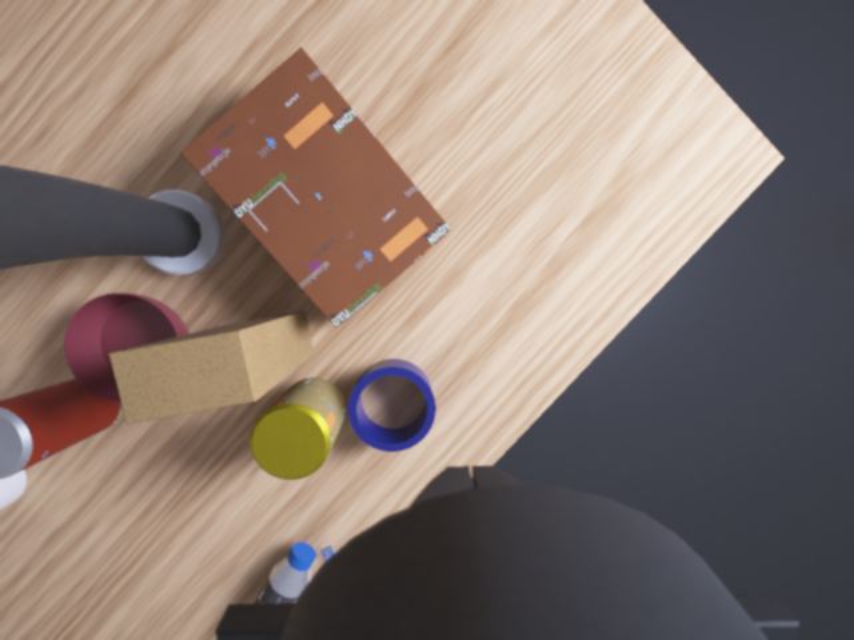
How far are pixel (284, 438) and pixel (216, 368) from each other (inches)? 4.7 in.
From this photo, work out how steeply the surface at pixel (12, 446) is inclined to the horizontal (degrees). 0 degrees.
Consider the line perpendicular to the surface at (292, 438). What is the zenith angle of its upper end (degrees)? 0 degrees.
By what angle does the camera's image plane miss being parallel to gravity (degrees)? 84 degrees.
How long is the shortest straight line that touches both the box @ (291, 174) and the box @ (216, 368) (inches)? 1.2 in.
